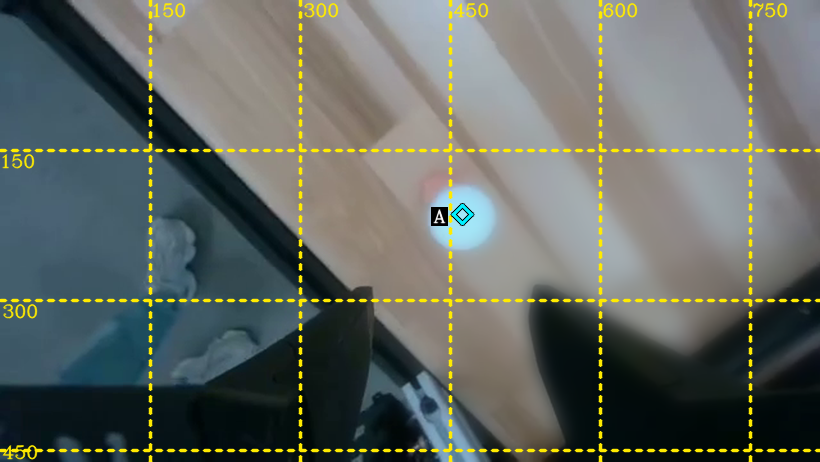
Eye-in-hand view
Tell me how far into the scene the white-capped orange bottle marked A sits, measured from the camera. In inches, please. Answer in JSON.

{"estimate_in": 6.4}

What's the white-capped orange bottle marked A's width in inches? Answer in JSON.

{"estimate_in": 1.1}

